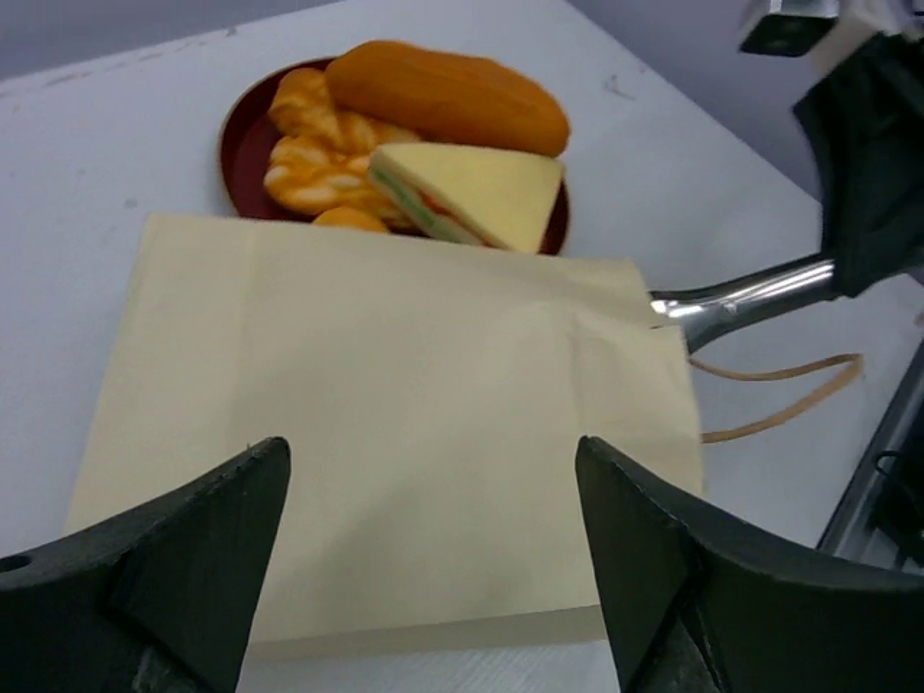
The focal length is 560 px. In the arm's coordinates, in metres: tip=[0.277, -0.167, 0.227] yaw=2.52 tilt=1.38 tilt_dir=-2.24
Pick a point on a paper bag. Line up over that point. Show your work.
Paper bag: pixel (435, 376)
Spot straight below the gripper: (391, 532)
Error right in the picture ~ 0.015 m
Error up in the picture ~ 0.070 m
Picture right, in the arm's axes = (cos(yaw), sin(yaw)) = (cos(2.52), sin(2.52)) = (-0.813, 0.582)
Picture up, in the arm's axes = (-sin(yaw), cos(yaw)) = (-0.582, -0.813)
Move = error right * picture right + error up * picture up = 0.015 * (-0.813, 0.582) + 0.070 * (-0.582, -0.813) = (-0.053, -0.048) m
Target = tip + move = (0.277, -0.167) + (-0.053, -0.048) = (0.224, -0.215) m
Length of the move = sqrt((-0.053)**2 + (-0.048)**2) = 0.072 m
Lined up to begin with (within 0.02 m)? 0.072 >= 0.02, so no
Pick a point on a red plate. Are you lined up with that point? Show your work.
Red plate: pixel (249, 133)
Spot straight below the gripper: (391, 532)
Error right in the picture ~ -0.129 m
Error up in the picture ~ 0.340 m
Picture right, in the arm's axes = (cos(yaw), sin(yaw)) = (cos(2.52), sin(2.52)) = (-0.813, 0.582)
Picture up, in the arm's axes = (-sin(yaw), cos(yaw)) = (-0.582, -0.813)
Move = error right * picture right + error up * picture up = -0.129 * (-0.813, 0.582) + 0.340 * (-0.582, -0.813) = (-0.093, -0.351) m
Target = tip + move = (0.277, -0.167) + (-0.093, -0.351) = (0.184, -0.518) m
Length of the move = sqrt((-0.093)**2 + (-0.351)**2) = 0.363 m
Lined up (within 0.02 m)? 0.363 >= 0.02, so no
